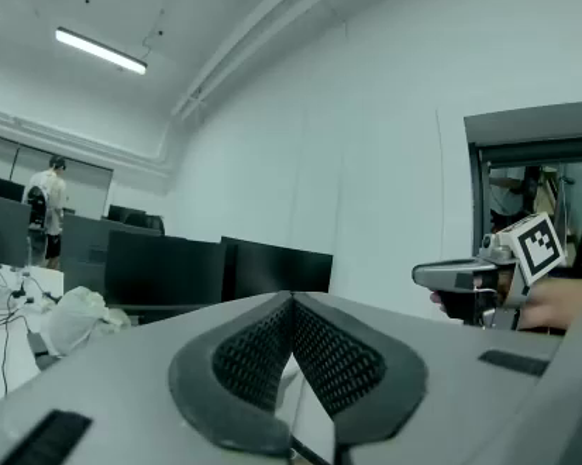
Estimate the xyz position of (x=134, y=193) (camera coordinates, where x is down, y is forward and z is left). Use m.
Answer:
(-0.562, 3.122, 2.690)

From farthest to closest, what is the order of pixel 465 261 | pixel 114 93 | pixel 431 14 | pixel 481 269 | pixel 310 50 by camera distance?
1. pixel 114 93
2. pixel 310 50
3. pixel 431 14
4. pixel 465 261
5. pixel 481 269

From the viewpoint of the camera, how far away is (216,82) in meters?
1.96

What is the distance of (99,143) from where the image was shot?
7.329ft

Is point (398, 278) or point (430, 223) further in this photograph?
point (398, 278)

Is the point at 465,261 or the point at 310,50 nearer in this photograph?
the point at 465,261

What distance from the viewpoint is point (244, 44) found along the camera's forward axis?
145.1cm

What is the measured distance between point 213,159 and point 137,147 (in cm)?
166.3

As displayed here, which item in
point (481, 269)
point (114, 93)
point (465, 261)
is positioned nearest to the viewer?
point (481, 269)

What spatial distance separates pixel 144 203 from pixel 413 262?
395.6cm

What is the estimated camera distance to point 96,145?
2306mm

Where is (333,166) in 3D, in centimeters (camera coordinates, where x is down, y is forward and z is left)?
(-33.9, 105.8, -22.4)

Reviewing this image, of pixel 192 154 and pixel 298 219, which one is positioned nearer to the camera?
pixel 298 219

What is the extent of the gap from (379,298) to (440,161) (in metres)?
0.59

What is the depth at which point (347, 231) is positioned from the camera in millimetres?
970

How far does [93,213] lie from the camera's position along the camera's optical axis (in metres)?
2.78

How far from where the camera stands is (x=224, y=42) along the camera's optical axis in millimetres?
1371

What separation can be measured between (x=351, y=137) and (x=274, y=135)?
2.295 feet

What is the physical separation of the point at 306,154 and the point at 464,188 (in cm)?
85.8

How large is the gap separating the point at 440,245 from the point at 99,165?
4363 mm

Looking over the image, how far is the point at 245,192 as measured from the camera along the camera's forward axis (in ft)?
5.46

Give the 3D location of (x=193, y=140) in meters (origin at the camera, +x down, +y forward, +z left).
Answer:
(-1.464, 3.060, 1.613)

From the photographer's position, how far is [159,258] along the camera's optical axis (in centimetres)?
86.1
